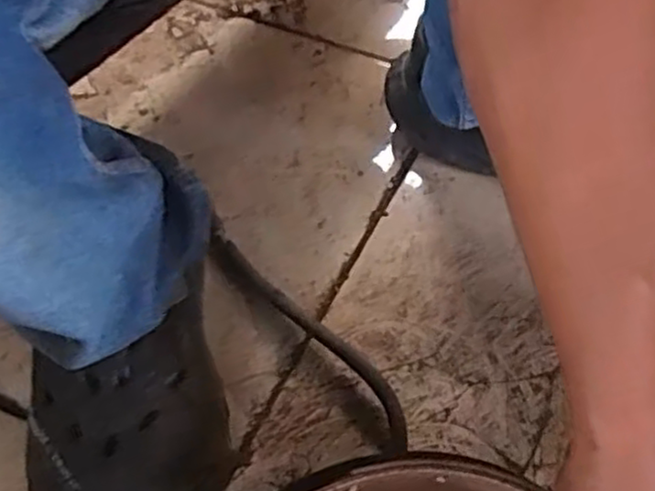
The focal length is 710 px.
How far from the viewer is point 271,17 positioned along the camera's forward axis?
2.388 ft

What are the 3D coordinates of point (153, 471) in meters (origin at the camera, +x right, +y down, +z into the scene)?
(-0.100, 0.136, 0.441)

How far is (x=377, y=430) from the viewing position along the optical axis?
1.539 feet

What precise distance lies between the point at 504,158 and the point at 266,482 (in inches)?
11.38

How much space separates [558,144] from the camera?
265 millimetres

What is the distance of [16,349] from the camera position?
22.04 inches

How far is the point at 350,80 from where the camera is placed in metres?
0.667

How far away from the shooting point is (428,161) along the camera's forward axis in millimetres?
598

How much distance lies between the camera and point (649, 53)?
0.843 feet

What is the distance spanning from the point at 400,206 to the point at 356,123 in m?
0.103

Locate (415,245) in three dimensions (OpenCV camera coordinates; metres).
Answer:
(0.071, 0.000, 0.557)

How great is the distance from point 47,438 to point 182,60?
1.256 feet

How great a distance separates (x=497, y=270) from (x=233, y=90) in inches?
11.94

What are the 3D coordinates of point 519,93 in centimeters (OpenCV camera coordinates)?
(7.4, -5.8, 26.9)

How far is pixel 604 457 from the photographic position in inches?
10.72

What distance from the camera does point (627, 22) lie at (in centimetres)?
25.2

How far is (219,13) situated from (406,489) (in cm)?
52.7

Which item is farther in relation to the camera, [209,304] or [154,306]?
[209,304]

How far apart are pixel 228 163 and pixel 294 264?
0.128 m
